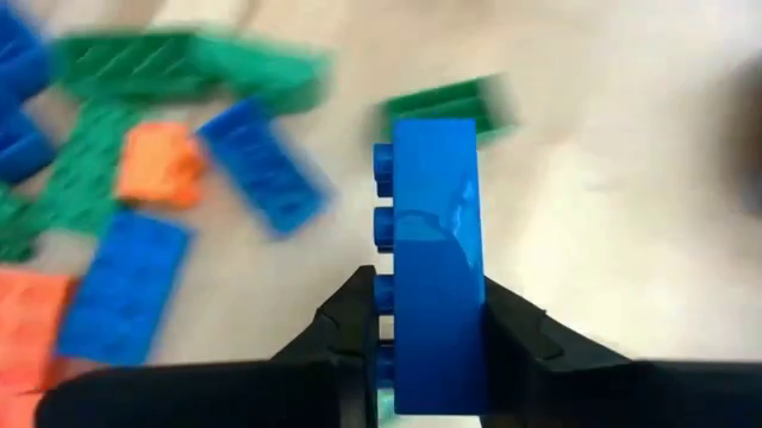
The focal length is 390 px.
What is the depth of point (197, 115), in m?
0.20
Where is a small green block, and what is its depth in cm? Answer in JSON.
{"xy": [117, 64], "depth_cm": 18.1}
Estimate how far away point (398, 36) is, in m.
0.23
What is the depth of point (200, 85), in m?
0.19
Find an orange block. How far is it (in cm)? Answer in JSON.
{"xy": [162, 167], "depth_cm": 16.5}
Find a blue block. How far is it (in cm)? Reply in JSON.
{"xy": [112, 319], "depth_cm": 15.8}
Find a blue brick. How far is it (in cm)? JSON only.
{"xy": [441, 372], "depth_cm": 7.6}
